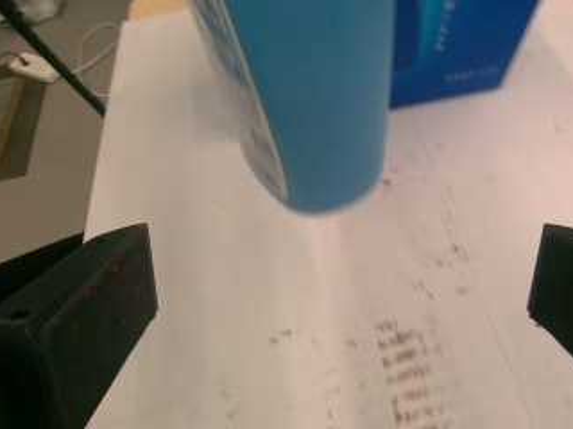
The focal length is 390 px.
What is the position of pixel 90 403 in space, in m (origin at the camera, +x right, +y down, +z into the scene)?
(-0.034, 0.033, 0.069)

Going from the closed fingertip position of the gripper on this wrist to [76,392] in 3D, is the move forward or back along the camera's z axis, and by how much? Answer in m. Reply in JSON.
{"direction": "back", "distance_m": 0.048}

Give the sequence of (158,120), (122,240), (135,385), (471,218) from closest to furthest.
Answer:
(122,240)
(135,385)
(471,218)
(158,120)

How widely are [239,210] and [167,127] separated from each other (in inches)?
5.04

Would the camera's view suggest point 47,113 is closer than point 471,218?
No

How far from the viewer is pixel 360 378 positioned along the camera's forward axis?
24.8cm

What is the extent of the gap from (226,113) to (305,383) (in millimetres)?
257

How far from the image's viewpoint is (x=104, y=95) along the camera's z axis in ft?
4.820

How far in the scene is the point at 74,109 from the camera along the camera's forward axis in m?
1.465

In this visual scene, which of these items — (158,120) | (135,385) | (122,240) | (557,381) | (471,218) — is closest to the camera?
(122,240)

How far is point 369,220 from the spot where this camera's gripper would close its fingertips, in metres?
0.198

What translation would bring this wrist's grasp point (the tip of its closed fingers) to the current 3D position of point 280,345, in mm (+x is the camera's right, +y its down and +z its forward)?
(-18, 83, 154)

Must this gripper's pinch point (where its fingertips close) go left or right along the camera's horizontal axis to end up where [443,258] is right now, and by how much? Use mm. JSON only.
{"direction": "right", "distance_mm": 101}

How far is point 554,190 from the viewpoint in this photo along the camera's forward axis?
293 millimetres

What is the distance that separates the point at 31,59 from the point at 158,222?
1703mm

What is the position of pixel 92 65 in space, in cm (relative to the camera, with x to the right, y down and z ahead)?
(-77.7, -60.0, 158.7)

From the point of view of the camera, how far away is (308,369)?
25.6cm

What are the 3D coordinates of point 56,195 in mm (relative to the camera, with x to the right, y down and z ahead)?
(-731, -60, 1268)

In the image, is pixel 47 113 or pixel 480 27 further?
pixel 47 113

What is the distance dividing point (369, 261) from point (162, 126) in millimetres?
244

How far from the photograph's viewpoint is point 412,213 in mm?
301

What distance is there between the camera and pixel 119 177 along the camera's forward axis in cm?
36.4

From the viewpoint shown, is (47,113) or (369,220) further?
(47,113)

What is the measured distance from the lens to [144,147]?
377mm

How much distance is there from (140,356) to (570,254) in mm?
271

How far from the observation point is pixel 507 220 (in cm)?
28.6

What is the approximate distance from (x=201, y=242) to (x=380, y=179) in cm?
15.5
